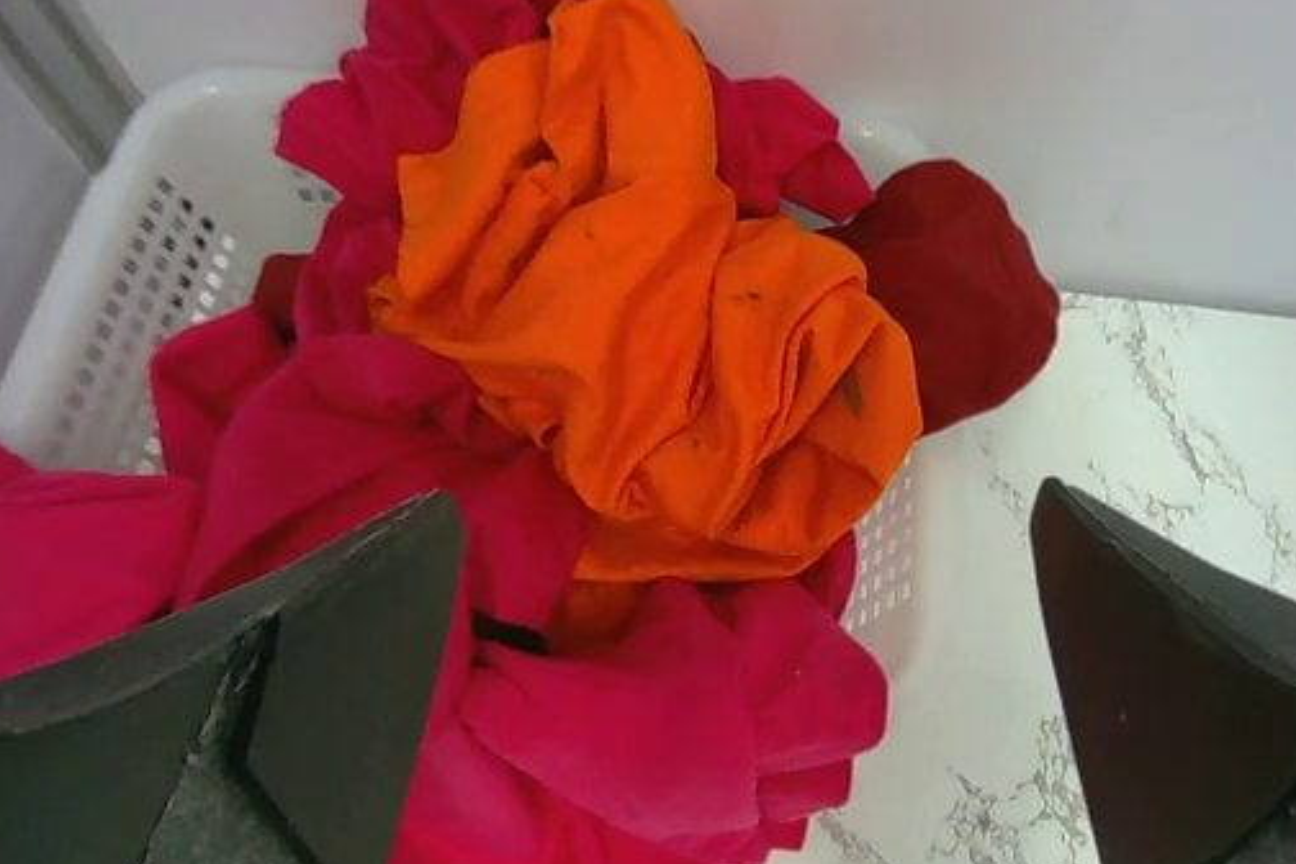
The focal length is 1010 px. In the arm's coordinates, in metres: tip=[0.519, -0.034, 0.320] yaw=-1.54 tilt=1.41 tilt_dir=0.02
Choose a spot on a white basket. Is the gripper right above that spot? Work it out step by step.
White basket: pixel (176, 230)
Going straight down, the gripper lands at: (718, 755)
Error right in the image ≈ -0.233 m
Error up in the image ≈ 0.214 m
Image right, in the arm's axes = (cos(yaw), sin(yaw)) = (cos(-1.54), sin(-1.54)) = (0.031, -1.000)
Image up, in the arm's axes = (-sin(yaw), cos(yaw)) = (1.000, 0.031)
Move = error right · image right + error up · image up = -0.233 · (0.031, -1.000) + 0.214 · (1.000, 0.031) = (0.207, 0.240) m
Target = tip + move = (0.519, -0.034) + (0.207, 0.240) = (0.726, 0.206) m
Length of the move = √(0.207² + 0.240²) = 0.317 m
Lined up (within 0.02 m)? 0.317 ≥ 0.02, so no
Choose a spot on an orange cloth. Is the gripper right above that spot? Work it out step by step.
Orange cloth: pixel (705, 366)
Going straight down, the gripper lands at: (718, 755)
Error right in the image ≈ -0.006 m
Error up in the image ≈ 0.125 m
Image right, in the arm's axes = (cos(yaw), sin(yaw)) = (cos(-1.54), sin(-1.54)) = (0.031, -1.000)
Image up, in the arm's axes = (-sin(yaw), cos(yaw)) = (1.000, 0.031)
Move = error right · image right + error up · image up = -0.006 · (0.031, -1.000) + 0.125 · (1.000, 0.031) = (0.125, 0.010) m
Target = tip + move = (0.519, -0.034) + (0.125, 0.010) = (0.644, -0.024) m
Length of the move = √(0.125² + 0.010²) = 0.125 m
Lined up (within 0.02 m)? 0.125 ≥ 0.02, so no
